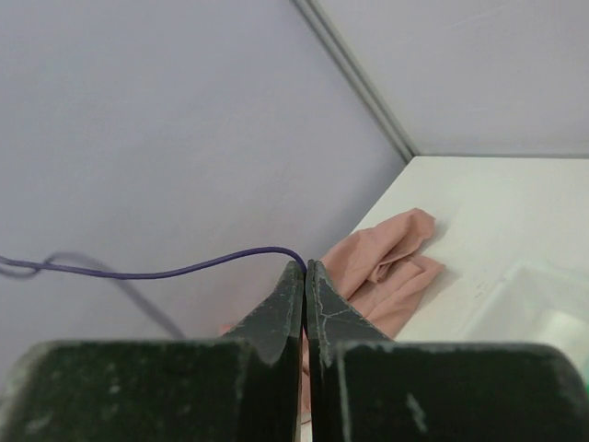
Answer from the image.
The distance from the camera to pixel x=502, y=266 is 515 millimeters.
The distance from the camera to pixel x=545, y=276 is 390 millimeters.
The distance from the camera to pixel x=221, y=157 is 718 millimeters.
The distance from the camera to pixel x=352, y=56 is 773 millimeters.
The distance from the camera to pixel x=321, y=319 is 88 millimeters.
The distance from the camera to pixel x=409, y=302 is 553 millimeters.
